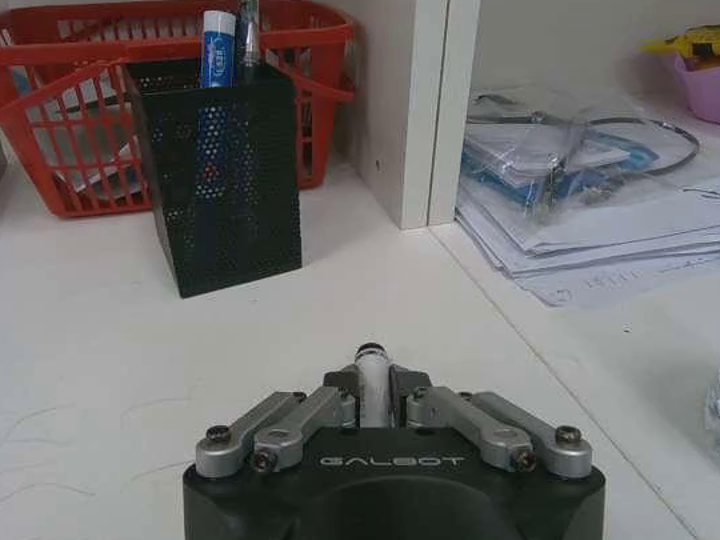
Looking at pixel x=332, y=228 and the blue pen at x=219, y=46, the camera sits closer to the blue pen at x=219, y=46.
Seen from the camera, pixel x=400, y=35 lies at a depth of 30cm.
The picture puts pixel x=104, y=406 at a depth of 22cm.
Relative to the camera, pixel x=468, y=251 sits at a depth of 33cm.
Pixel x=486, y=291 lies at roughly 29cm from the camera.
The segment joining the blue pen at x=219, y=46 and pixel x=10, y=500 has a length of 22cm.
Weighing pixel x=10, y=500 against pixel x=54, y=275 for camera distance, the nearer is pixel x=10, y=500.
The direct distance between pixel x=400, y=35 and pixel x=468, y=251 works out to 13cm.
